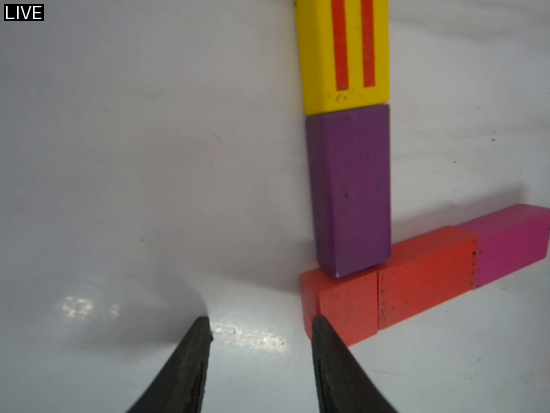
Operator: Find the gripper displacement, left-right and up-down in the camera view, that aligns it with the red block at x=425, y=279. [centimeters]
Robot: Right: 7.4 cm, up: 0.8 cm
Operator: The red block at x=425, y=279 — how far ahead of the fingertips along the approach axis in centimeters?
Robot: 1.7 cm
